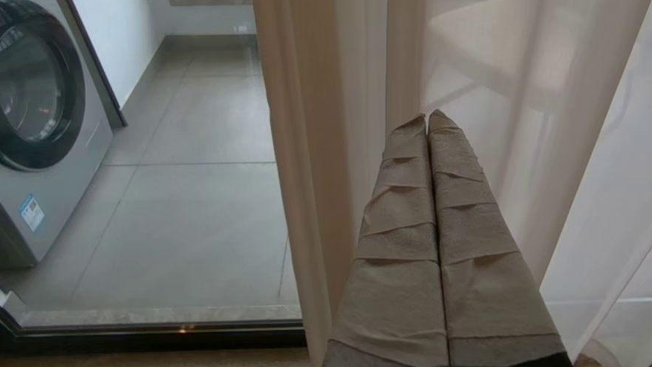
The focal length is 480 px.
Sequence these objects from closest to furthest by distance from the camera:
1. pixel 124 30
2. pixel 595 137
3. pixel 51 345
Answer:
pixel 595 137 → pixel 51 345 → pixel 124 30

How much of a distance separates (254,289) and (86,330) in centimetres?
43.3

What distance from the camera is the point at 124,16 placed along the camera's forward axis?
1976mm

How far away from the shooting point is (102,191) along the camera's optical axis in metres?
1.756

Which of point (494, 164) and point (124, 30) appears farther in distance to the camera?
point (124, 30)

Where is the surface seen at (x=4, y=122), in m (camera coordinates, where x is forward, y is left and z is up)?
(1.329, 0.821, 0.159)

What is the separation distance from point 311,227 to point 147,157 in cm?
136.7

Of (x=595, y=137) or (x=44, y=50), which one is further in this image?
(x=44, y=50)

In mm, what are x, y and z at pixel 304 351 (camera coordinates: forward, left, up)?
(1294, 51, -442)

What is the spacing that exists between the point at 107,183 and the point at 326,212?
137.2cm

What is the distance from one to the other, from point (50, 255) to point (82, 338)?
1.255 feet

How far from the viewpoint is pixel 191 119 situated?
1.979 metres

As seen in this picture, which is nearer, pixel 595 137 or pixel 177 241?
pixel 595 137

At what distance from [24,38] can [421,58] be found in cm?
132.1

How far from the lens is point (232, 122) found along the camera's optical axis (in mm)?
1950

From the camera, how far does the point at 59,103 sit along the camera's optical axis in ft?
5.118

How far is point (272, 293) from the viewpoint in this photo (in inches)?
56.25

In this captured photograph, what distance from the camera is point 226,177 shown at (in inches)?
69.05

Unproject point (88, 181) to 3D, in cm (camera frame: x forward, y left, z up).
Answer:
(174.5, 80.3, 0.8)

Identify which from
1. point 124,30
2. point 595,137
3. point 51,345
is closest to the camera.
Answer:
point 595,137

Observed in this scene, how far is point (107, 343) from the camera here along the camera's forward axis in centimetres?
133.6

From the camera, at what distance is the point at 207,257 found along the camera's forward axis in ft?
5.033

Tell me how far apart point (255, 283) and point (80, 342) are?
458 mm
